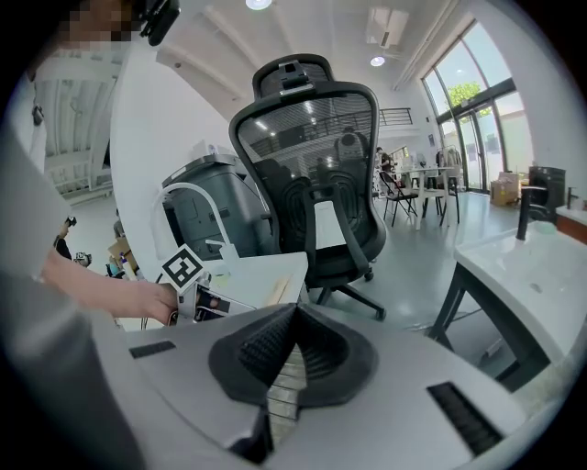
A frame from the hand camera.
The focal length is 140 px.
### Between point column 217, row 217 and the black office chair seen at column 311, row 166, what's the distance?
approximately 36.3 centimetres

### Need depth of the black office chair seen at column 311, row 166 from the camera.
approximately 45.2 centimetres

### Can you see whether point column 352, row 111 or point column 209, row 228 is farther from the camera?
point column 209, row 228

